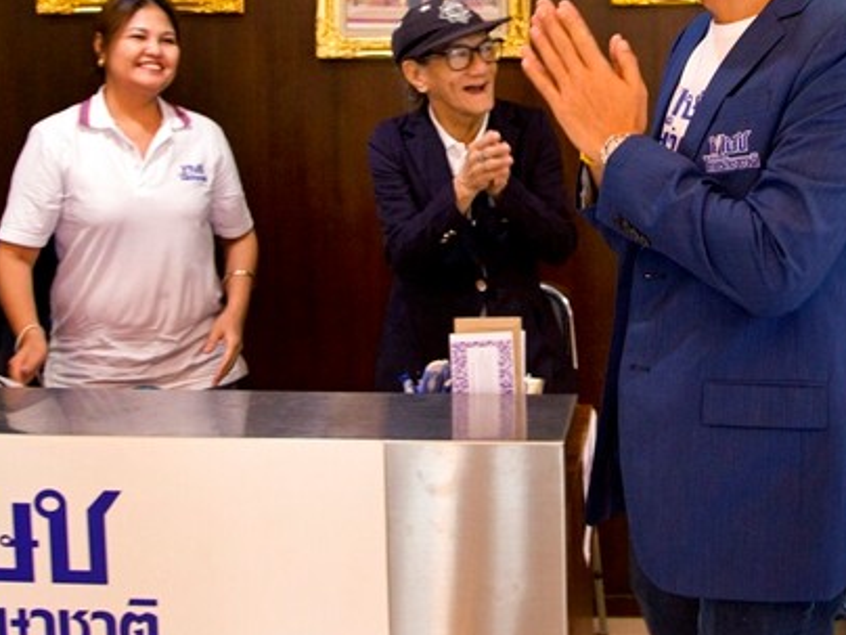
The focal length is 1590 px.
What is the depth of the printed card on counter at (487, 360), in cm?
257.8
